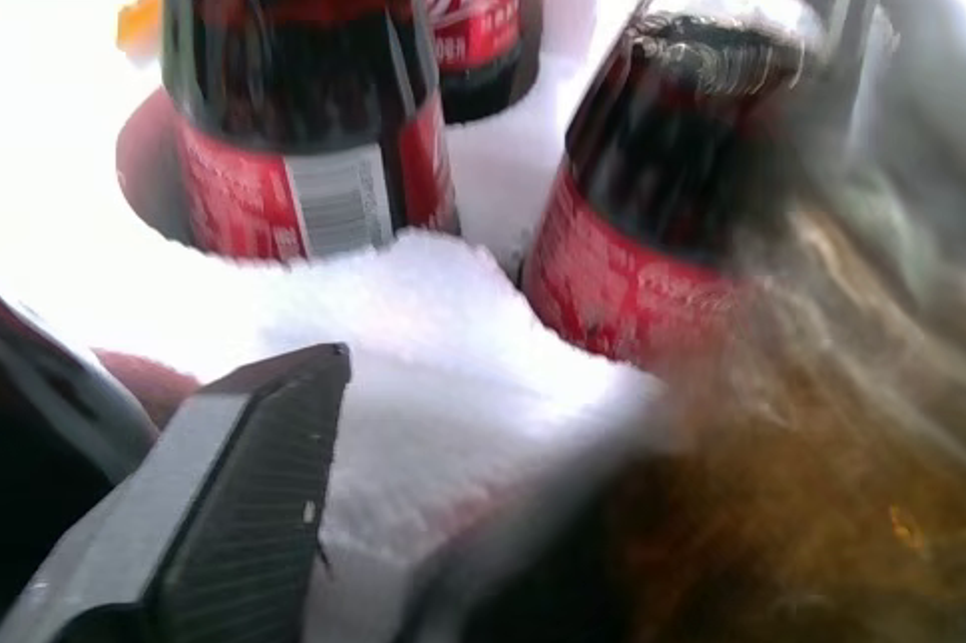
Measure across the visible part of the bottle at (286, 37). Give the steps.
True size ≈ 4.7 cm
Edge pixels: (164, 55), (423, 18)
Size in the image = √((423 − 164)² + (55 − 18)²) = 262 px
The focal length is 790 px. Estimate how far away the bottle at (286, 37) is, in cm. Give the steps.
Depth = focal length × true size ÷ size in the image = 790 × 4.7 ÷ 262 = 14.2 cm
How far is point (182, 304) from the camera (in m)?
0.141
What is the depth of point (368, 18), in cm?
13.9
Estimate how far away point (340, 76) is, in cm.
13.9
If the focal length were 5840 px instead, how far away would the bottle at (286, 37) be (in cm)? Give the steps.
Depth = focal length × true size ÷ size in the image = 5840 × 4.7 ÷ 262 = 104.8 cm
